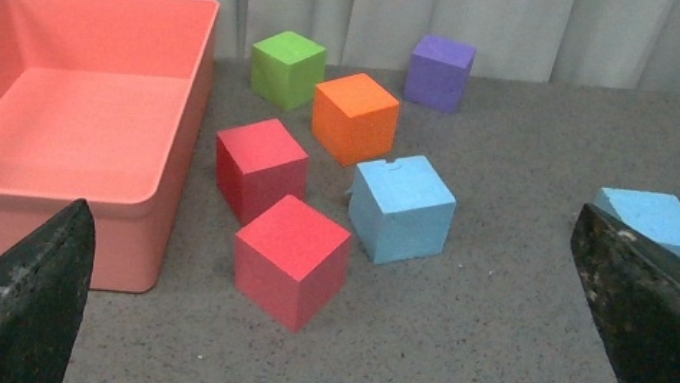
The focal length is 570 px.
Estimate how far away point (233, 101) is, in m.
0.659
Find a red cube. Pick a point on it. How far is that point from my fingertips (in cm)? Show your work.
Where the fingertips would meet: at (333, 221), depth ≈ 10.2 cm
Red cube: at (291, 251), depth ≈ 39.0 cm
Ahead = object depth − fingertip depth = 39.0 − 10.2 = 28.8 cm
Right of the fingertips ≈ 0.1 cm
Down from the fingertips ≈ 7.3 cm
Total distance = √(ahead² + right² + down²) = √(28.8² + 0.1² + 7.3²) = 29.7 cm
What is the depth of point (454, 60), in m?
0.626
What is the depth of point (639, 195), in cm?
46.1
